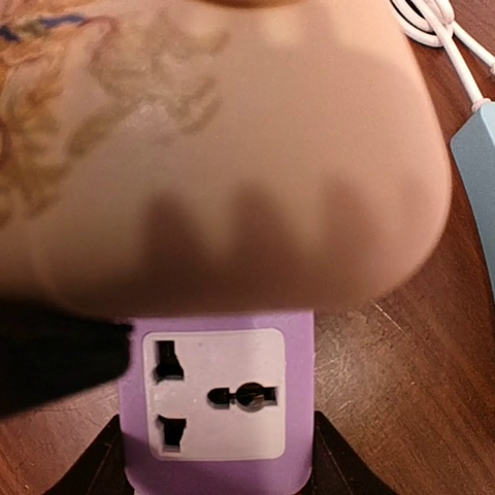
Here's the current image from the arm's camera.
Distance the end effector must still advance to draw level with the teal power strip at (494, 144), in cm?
5.3 cm.
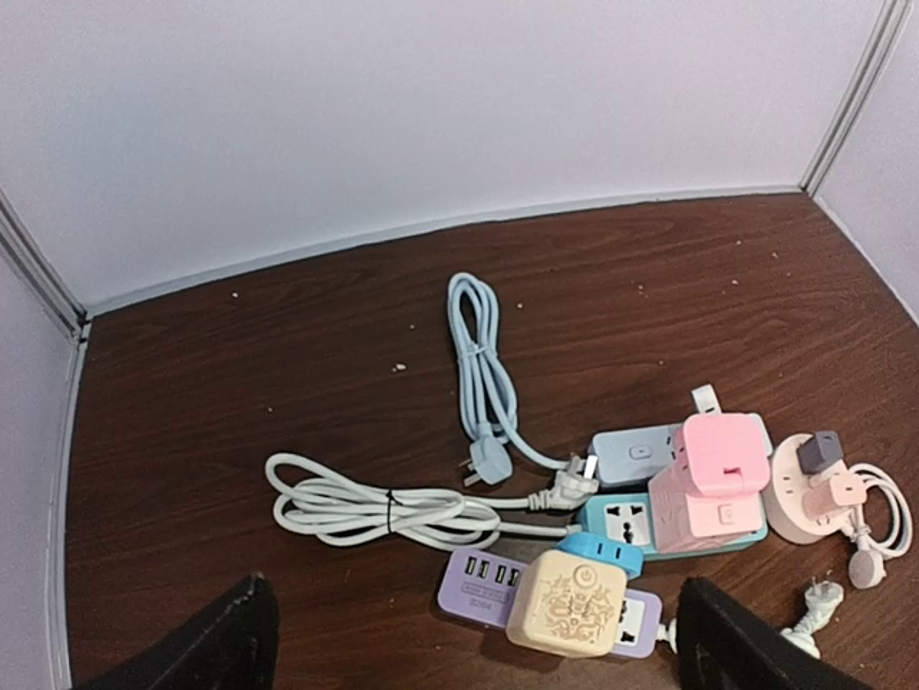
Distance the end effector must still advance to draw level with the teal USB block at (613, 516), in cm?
20.0 cm.
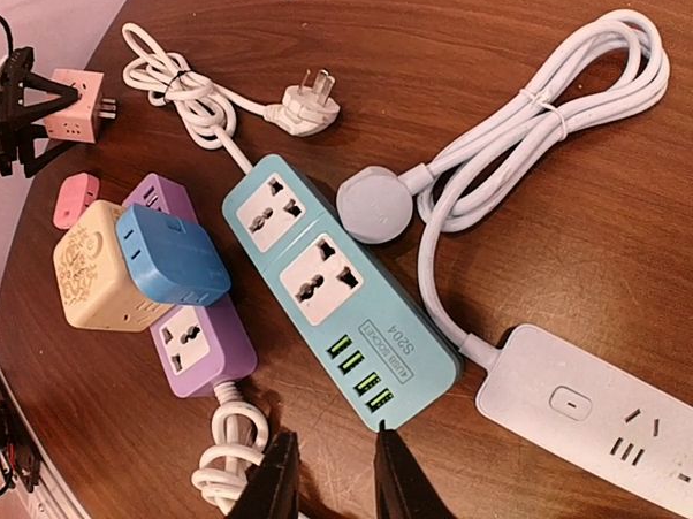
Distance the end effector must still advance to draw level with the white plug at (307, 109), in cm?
16.5 cm.
